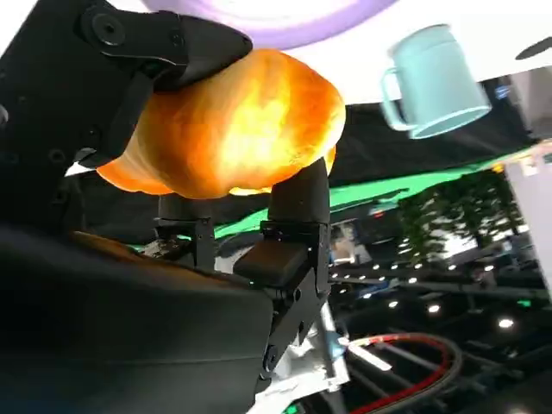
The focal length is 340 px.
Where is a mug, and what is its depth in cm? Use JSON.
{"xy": [435, 82], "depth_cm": 33.1}
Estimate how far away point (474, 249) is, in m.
3.843
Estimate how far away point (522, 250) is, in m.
3.581
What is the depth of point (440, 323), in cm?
395.7
